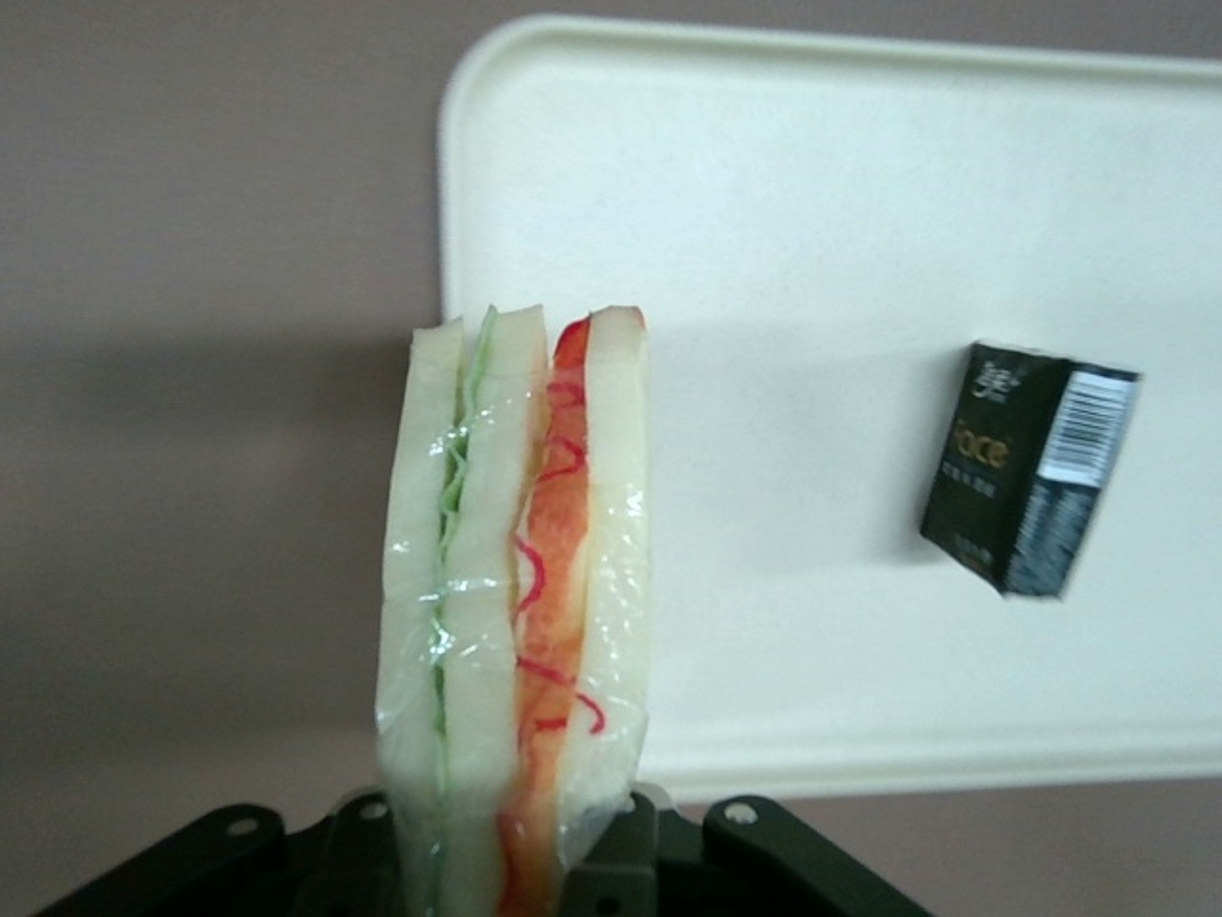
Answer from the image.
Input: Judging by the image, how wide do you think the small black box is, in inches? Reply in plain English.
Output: The physical width of the small black box comes out to 2.0 inches.
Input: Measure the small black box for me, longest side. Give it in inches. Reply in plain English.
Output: Along its longest axis, the small black box measures 2.9 inches.
